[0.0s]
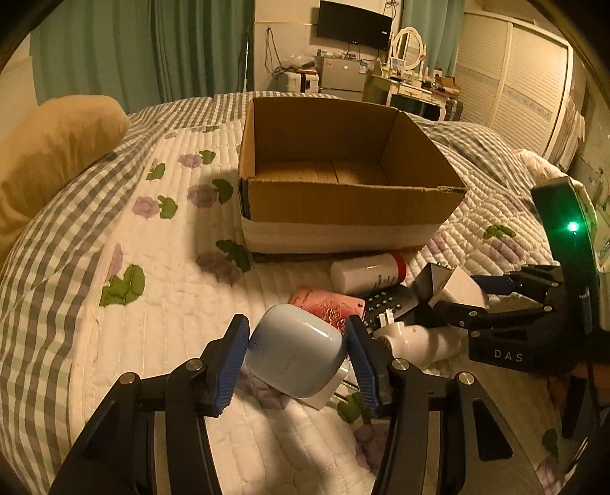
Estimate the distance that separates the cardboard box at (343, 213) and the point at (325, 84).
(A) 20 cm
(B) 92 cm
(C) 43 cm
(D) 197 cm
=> (D)
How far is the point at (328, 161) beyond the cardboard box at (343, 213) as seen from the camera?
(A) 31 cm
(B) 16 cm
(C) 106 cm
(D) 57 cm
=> (B)
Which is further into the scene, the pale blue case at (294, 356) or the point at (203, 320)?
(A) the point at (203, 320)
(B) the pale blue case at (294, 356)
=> (A)
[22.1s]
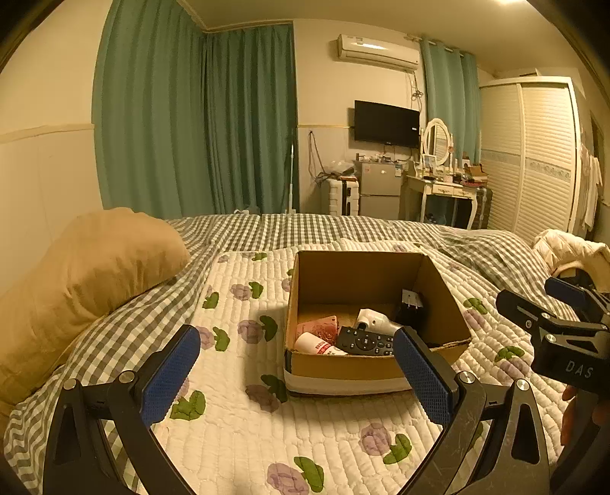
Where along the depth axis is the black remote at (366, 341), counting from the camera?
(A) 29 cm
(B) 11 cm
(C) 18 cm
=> (A)
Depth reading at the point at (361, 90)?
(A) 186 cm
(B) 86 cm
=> (A)
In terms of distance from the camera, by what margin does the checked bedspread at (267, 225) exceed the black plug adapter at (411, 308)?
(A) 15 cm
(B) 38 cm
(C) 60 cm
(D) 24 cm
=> (B)
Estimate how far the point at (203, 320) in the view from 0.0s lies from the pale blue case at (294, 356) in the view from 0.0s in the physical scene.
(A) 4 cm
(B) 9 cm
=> (B)
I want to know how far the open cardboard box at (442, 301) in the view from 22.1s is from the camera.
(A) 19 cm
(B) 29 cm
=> (B)
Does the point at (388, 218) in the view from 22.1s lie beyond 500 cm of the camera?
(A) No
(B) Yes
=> (A)
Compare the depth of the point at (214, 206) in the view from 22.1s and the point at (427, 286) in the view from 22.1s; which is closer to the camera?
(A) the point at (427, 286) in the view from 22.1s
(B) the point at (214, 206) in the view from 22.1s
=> (A)
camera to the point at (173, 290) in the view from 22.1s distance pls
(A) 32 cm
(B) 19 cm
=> (A)
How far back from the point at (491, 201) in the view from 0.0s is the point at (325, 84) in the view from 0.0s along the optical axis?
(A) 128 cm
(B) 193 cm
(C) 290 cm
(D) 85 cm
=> (A)
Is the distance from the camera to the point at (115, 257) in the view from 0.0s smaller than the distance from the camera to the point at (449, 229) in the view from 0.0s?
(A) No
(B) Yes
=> (B)
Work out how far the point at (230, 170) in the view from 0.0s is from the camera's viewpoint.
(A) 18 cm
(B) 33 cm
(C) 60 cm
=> (B)
